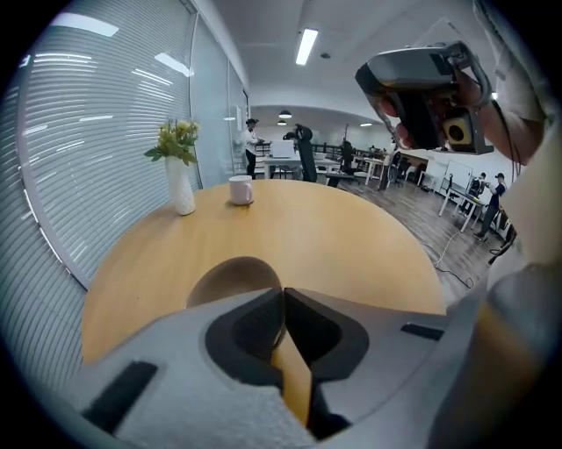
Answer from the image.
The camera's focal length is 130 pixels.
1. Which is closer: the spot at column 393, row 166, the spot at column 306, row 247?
the spot at column 306, row 247
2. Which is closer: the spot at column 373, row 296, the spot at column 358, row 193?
the spot at column 373, row 296
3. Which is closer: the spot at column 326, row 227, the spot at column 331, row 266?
the spot at column 331, row 266
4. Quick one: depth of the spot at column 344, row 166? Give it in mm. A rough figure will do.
approximately 3233mm
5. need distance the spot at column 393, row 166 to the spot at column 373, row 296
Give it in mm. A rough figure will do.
approximately 4778mm
